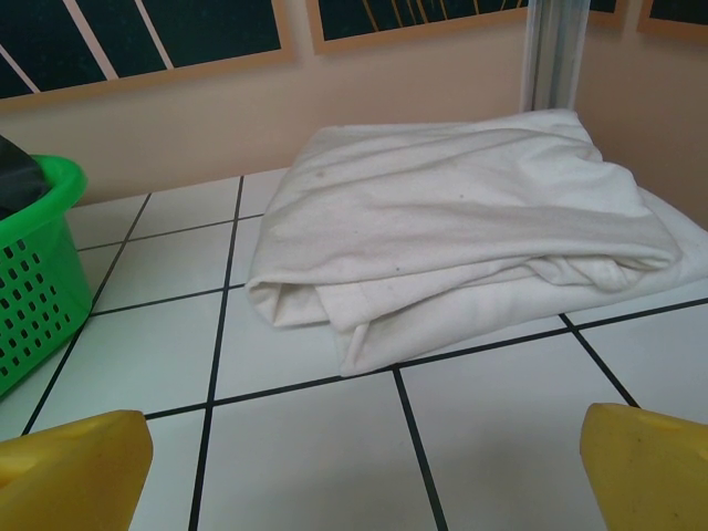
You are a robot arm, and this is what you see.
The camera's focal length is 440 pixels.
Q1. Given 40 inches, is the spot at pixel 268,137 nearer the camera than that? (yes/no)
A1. yes

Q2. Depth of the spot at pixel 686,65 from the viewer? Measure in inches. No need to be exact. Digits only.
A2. 12

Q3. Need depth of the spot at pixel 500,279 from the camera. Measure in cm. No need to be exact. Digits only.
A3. 22

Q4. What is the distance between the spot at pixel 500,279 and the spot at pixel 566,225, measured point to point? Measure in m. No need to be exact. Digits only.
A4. 0.05

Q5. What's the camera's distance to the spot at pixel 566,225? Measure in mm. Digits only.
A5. 233

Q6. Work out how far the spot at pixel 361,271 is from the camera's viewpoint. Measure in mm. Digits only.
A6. 221

